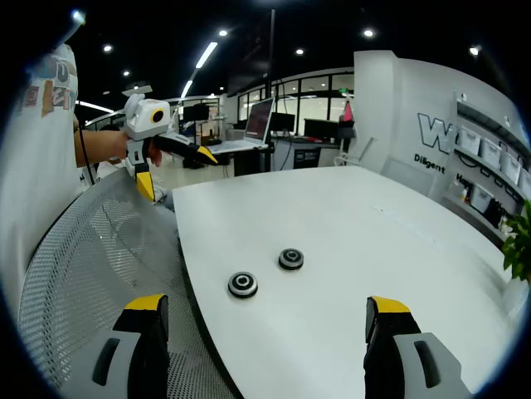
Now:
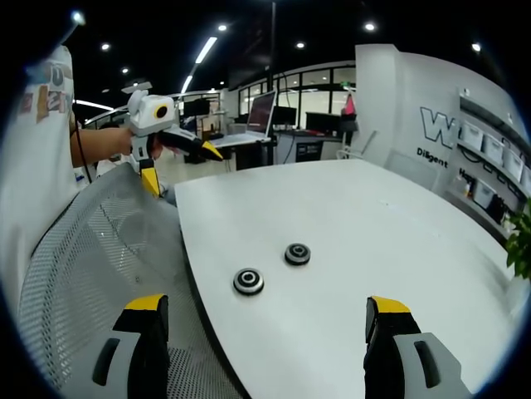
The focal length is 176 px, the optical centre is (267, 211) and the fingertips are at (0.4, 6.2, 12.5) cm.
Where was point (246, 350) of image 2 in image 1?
[241, 352]
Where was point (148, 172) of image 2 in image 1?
[143, 176]
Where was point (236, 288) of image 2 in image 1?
[231, 291]
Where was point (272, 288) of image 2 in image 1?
[266, 292]
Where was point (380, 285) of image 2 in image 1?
[376, 287]
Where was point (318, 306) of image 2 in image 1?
[312, 309]
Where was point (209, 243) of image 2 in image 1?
[205, 248]
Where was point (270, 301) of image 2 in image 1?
[264, 304]
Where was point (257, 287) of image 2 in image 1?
[251, 290]
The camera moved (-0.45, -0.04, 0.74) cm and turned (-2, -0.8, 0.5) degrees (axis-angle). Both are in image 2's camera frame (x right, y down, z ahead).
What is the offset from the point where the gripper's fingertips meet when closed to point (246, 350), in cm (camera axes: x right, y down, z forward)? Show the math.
Match in image 1: (241, 352)
Lens distortion: too large to triangulate
Depth ≈ 15.7 cm
Right of the camera ≈ -2.5 cm
Down from the camera ≈ 16.2 cm
Offset = (right, down, depth) − fingertips = (-2.5, 16.2, 15.7) − (0.4, 6.2, 12.5) = (-2.9, 10.0, 3.2) cm
Between the fingers? no
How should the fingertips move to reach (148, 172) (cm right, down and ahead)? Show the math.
Match in image 1: (143, 176)
Lens distortion: too large to triangulate
Depth ≈ 21.4 cm
Right of the camera ≈ -17.8 cm
Down from the camera ≈ -5.8 cm
Offset = (right, down, depth) − fingertips = (-17.8, -5.8, 21.4) − (0.4, 6.2, 12.5) = (-18.2, -12.0, 8.9) cm
Between the fingers? no
